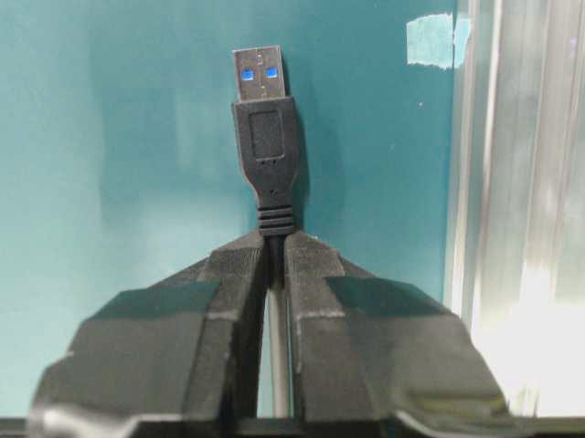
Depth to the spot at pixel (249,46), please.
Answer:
14.0cm
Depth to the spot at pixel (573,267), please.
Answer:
13.8cm
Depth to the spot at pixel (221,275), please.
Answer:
10.7cm
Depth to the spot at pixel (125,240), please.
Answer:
15.8cm
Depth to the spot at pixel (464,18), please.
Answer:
13.5cm
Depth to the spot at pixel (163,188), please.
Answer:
15.3cm
